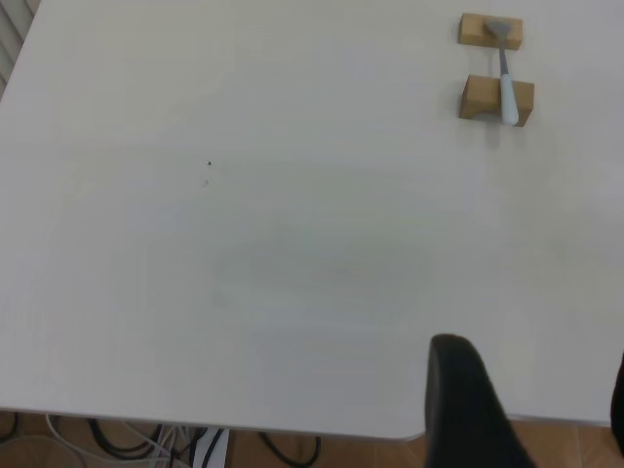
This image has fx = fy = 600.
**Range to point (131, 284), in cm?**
50.9 centimetres

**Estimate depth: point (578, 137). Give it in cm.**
57.5 centimetres

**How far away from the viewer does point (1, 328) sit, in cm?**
49.3 centimetres

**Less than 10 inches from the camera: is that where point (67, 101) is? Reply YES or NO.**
NO

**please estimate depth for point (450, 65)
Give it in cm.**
61.7 centimetres

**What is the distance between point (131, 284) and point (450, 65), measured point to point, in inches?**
15.0 inches

